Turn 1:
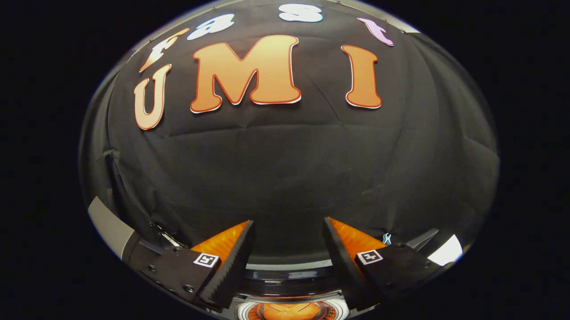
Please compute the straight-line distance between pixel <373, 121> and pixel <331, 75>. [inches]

About 9.5 in.

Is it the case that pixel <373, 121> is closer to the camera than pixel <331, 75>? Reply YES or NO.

NO.

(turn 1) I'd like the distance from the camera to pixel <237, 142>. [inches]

About 17.4 in.

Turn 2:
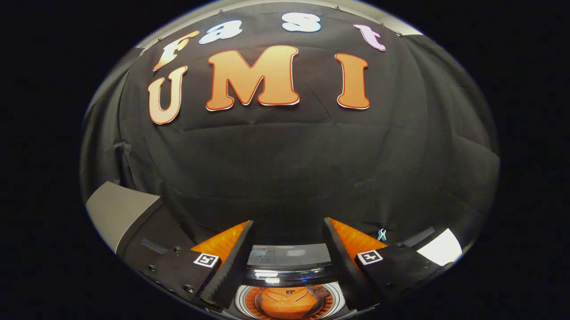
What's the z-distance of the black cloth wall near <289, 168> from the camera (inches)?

About 23.0 in.

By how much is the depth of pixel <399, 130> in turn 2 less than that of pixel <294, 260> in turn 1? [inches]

4.7 in.

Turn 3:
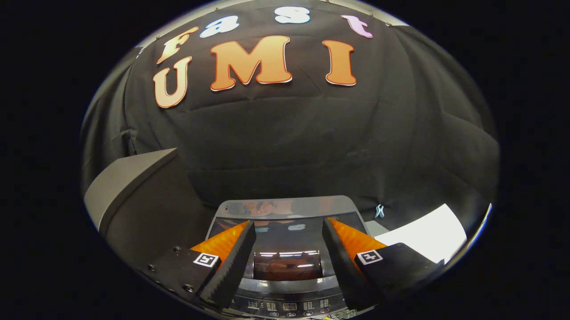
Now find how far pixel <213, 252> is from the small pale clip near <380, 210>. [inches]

About 50.6 in.

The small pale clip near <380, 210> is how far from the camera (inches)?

About 38.1 in.

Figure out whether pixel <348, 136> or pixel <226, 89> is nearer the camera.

Pixel <226, 89>.

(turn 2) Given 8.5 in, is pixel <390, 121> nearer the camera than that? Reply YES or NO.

NO.

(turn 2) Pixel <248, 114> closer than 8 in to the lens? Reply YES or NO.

NO.

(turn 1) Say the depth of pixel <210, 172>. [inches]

About 18.6 in.

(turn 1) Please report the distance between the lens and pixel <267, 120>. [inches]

About 16.8 in.

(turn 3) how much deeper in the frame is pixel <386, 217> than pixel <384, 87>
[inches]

About 17.1 in.

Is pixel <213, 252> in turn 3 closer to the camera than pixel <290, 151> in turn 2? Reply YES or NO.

YES.

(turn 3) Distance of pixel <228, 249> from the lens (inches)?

About 3.3 in.

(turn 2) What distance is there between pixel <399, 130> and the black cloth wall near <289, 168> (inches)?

About 23.6 in.

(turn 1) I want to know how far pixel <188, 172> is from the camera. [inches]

About 18.4 in.

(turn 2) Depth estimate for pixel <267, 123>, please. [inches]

About 20.6 in.

